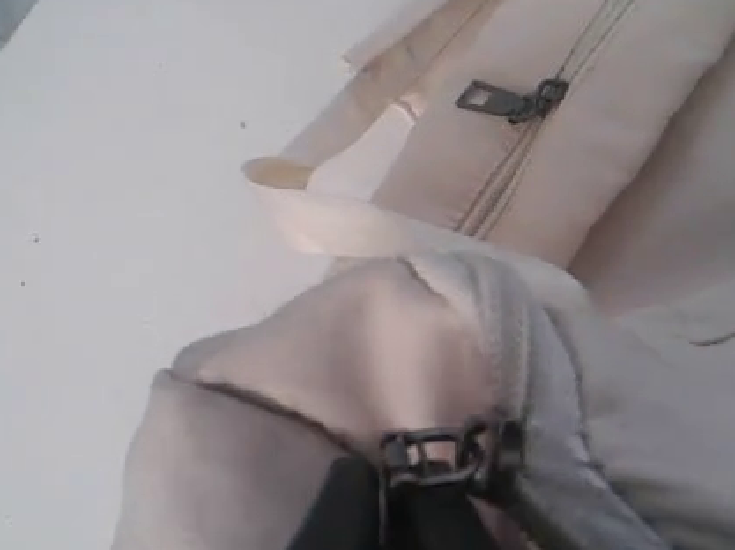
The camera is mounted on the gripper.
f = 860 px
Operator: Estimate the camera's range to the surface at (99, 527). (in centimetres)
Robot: roughly 37.2cm
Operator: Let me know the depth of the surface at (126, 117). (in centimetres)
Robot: roughly 43.1cm
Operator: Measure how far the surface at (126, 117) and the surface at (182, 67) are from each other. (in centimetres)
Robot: roughly 3.8cm
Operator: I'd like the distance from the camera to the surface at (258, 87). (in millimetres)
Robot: roughly 402mm
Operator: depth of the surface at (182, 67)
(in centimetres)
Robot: roughly 42.5cm
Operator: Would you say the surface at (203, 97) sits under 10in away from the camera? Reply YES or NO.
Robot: NO
